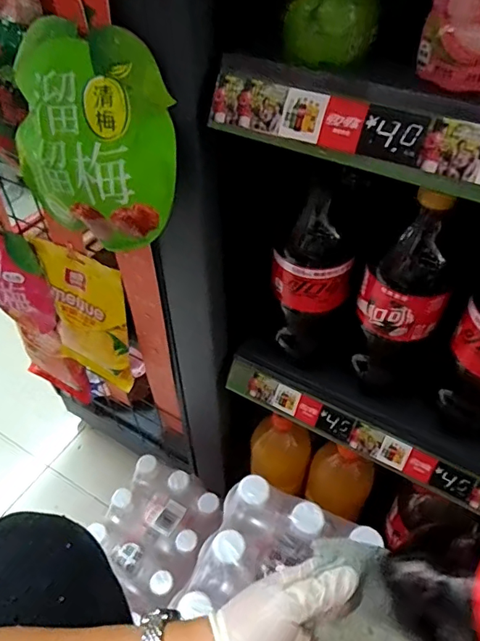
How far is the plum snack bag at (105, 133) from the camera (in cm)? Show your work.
Opposite edges: (109, 25), (110, 251)
True size ≈ 18.2 cm
Size in the image = √((110 − 109)² + (251 − 25)²) = 226 px
Focal length ≈ 490 px
Depth = focal length × true size / size in the image = 490 × 18.2 / 226 = 39.5 cm
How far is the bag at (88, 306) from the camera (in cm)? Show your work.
Opposite edges: (31, 238), (127, 393)
True size ≈ 24.5 cm
Size in the image = √((127 − 31)² + (393 − 238)²) = 182 px
Depth = focal length × true size / size in the image = 490 × 24.5 / 182 = 66.0 cm
